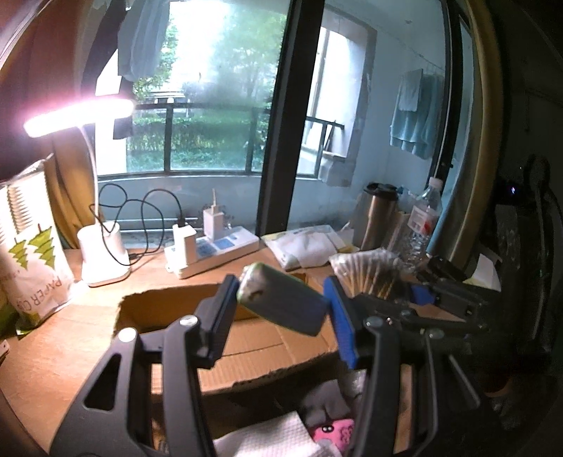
### Which sits closer to the camera, the surface at 379,271 or the surface at 206,364, in this frame?
the surface at 206,364

### Which sits closer to the camera, the surface at 240,383 or the surface at 160,144, in this frame?
the surface at 240,383

### Which sits closer to the camera, the surface at 169,339 or the surface at 287,300, in this frame?
the surface at 169,339

### Distance of the surface at 287,300 relative to the surface at 240,383? Give it in m.
roughly 0.119 m

